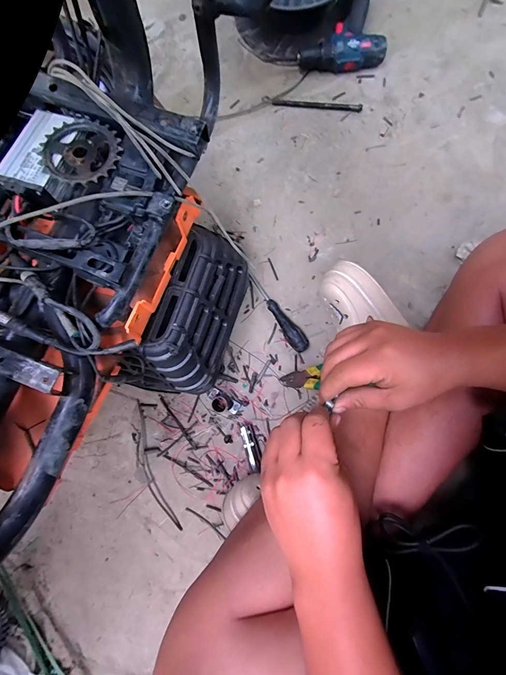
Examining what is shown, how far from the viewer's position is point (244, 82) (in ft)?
2.33

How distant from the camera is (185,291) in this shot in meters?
0.40

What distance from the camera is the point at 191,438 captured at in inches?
22.59

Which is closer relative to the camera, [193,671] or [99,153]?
[193,671]

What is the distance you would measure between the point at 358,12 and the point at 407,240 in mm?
506

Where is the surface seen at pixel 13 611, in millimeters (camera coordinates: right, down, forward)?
(-403, 460, 528)

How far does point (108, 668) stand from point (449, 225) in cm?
99.9

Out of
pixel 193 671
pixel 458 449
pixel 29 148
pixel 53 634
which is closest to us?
pixel 193 671

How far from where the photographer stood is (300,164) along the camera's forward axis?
2.185 ft

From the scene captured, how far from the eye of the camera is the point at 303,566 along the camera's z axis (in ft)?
0.79

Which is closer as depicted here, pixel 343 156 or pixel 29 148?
pixel 29 148

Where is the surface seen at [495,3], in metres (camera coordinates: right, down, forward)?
(0.564, -0.776, 0.731)

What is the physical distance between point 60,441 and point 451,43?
1.09 metres

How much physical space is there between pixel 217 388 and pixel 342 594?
39.3 cm

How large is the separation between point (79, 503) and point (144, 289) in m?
0.44

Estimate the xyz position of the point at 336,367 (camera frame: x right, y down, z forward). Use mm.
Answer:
(78, 28, 296)

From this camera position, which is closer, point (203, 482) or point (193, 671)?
point (193, 671)

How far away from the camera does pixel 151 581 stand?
53.6cm

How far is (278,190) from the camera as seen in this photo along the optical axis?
0.66 m

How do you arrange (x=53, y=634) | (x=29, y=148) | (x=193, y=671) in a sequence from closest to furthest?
(x=193, y=671), (x=29, y=148), (x=53, y=634)

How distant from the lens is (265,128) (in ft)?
2.25

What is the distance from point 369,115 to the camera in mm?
679

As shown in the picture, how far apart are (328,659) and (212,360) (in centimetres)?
34.7
